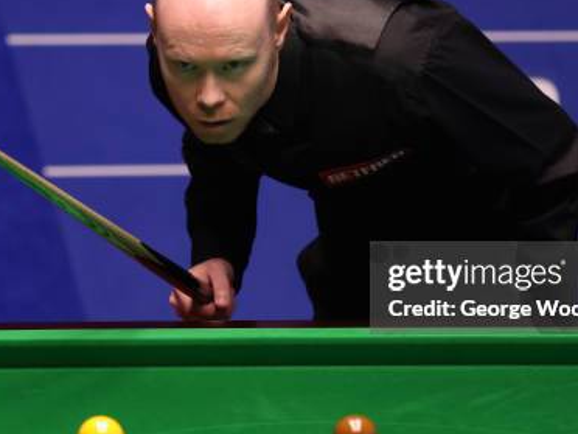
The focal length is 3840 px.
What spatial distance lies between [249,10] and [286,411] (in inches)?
41.8

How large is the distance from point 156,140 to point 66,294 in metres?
0.53

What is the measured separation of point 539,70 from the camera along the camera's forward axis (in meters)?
10.2

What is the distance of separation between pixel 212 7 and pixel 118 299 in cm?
449

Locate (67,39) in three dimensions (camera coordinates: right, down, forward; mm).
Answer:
(-594, -475, 10284)

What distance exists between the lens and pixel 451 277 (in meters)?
5.84

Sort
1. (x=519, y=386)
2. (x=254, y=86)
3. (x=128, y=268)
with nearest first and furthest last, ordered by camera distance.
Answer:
(x=519, y=386) < (x=254, y=86) < (x=128, y=268)

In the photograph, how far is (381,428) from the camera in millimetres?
4491

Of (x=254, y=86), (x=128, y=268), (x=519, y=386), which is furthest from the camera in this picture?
(x=128, y=268)

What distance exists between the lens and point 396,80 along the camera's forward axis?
5936mm

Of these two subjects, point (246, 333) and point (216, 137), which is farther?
point (216, 137)

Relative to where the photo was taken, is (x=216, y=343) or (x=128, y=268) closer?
(x=216, y=343)

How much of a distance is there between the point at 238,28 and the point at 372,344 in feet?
2.40

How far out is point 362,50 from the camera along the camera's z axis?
5.98 meters

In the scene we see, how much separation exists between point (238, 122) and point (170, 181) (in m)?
4.36

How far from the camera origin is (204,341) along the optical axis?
15.8ft

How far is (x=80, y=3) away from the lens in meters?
10.3

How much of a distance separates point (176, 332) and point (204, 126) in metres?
0.87

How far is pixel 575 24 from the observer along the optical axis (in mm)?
10372

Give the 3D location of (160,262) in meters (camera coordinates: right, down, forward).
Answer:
(-0.19, 0.07, 5.79)

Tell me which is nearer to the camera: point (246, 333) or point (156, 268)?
point (246, 333)

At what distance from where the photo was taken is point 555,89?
1019 centimetres

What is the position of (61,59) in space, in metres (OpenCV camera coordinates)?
(-0.61, -0.42, 10.25)
